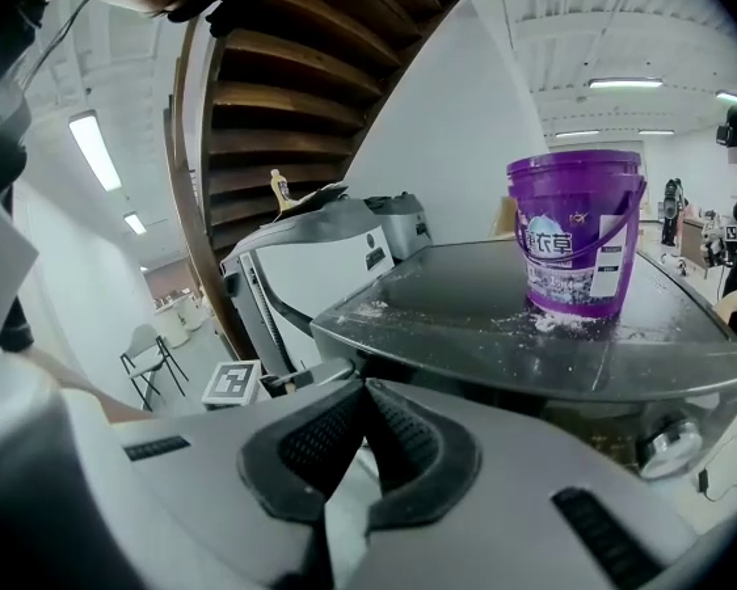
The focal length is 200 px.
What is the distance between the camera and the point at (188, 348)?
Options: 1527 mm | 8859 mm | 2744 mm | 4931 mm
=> 2744 mm
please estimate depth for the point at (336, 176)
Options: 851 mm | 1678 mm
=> 1678 mm
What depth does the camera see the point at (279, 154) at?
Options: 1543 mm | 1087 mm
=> 1087 mm
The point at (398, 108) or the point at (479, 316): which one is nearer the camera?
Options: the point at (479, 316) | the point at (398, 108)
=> the point at (479, 316)
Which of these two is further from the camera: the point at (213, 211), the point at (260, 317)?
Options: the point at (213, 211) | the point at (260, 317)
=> the point at (213, 211)
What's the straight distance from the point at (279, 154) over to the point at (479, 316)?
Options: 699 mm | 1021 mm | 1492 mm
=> 1492 mm
